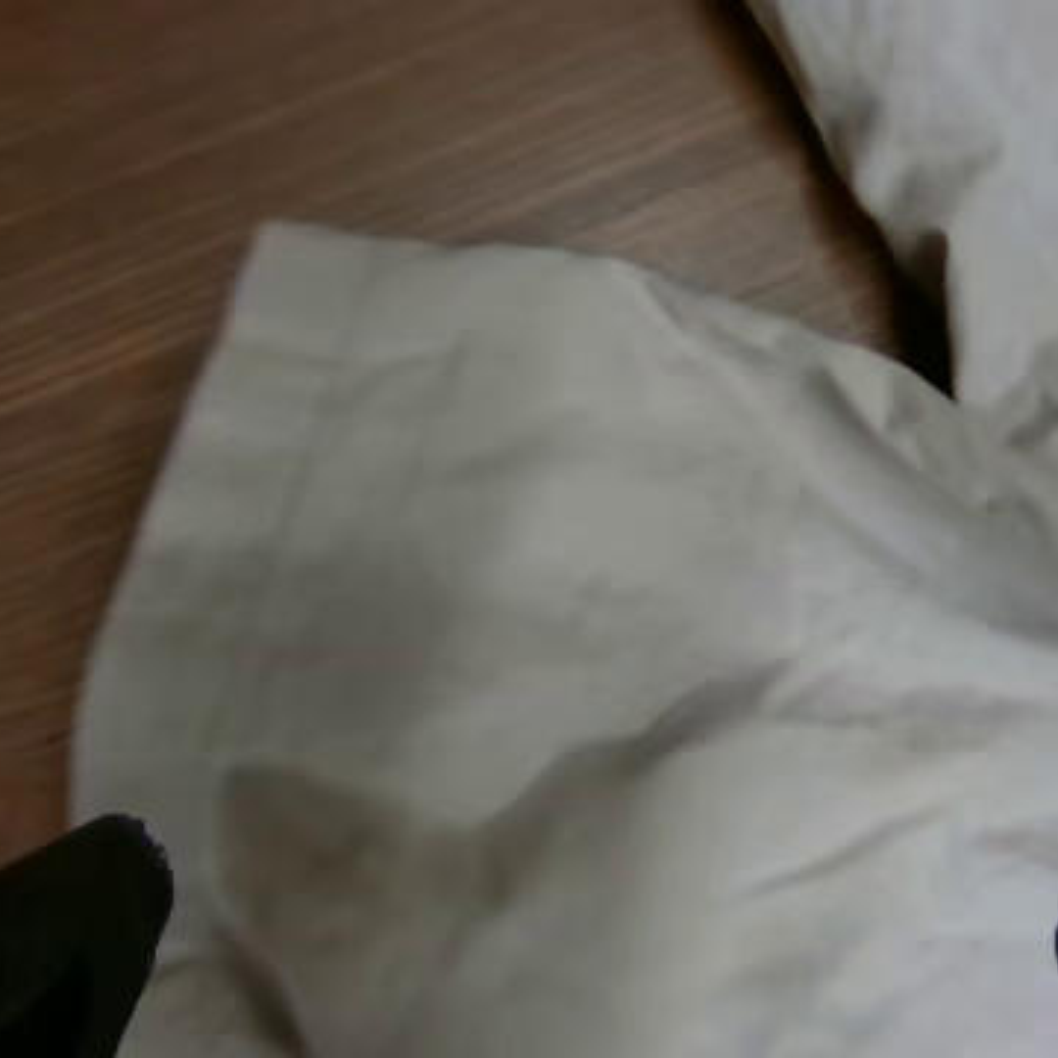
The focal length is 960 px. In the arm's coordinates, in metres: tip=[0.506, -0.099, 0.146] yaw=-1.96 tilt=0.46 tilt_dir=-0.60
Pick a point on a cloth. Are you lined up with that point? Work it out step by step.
Cloth: pixel (648, 674)
Spot straight below the gripper: (547, 660)
Offset right in the picture: about 0.025 m
Offset up in the picture: about -0.004 m
Picture right, in the arm's axes = (cos(yaw), sin(yaw)) = (cos(-1.96), sin(-1.96)) = (-0.379, -0.925)
Picture up, in the arm's axes = (-sin(yaw), cos(yaw)) = (0.925, -0.379)
Move = offset right * picture right + offset up * picture up = 0.025 * (-0.379, -0.925) + (-0.004) * (0.925, -0.379) = (-0.013, -0.022) m
Goal = tip + move = (0.506, -0.099) + (-0.013, -0.022) = (0.493, -0.121) m
Length of the move = sqrt((-0.013)^2 + (-0.022)^2) = 0.026 m
Lined up (within 0.02 m)? 0.026 >= 0.02, so no
